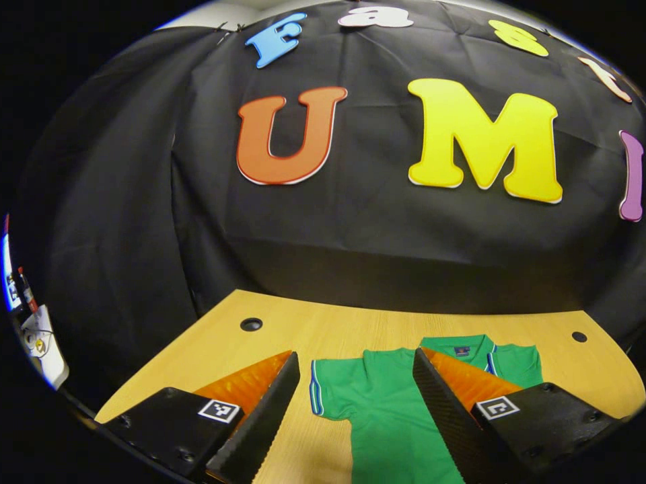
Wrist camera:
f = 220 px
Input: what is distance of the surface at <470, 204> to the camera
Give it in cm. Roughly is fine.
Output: 34 cm
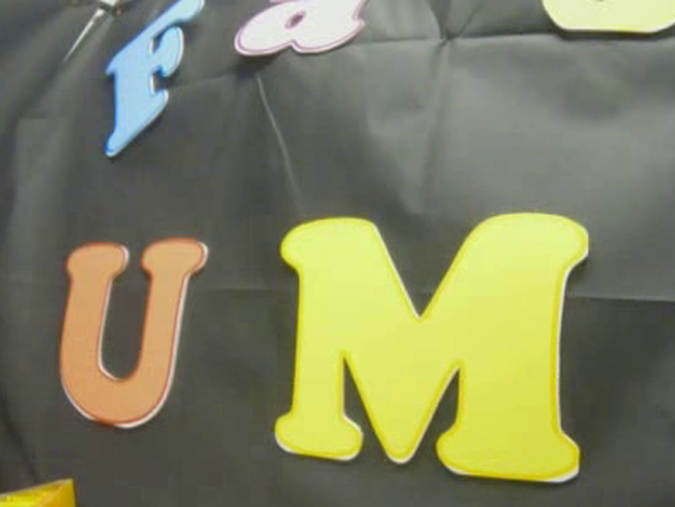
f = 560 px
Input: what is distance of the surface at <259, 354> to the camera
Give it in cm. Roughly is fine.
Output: 63 cm
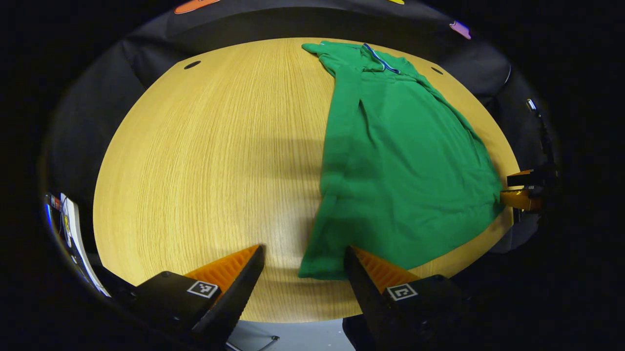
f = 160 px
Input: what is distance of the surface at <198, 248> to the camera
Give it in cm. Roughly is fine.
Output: 14 cm
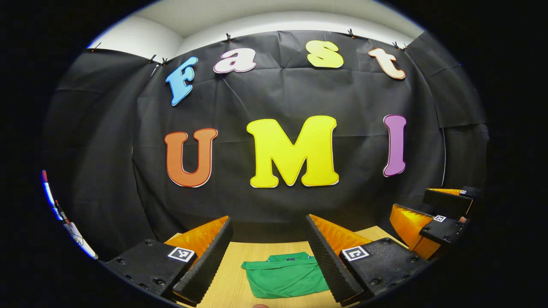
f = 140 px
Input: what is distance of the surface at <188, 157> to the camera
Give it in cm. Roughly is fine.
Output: 48 cm
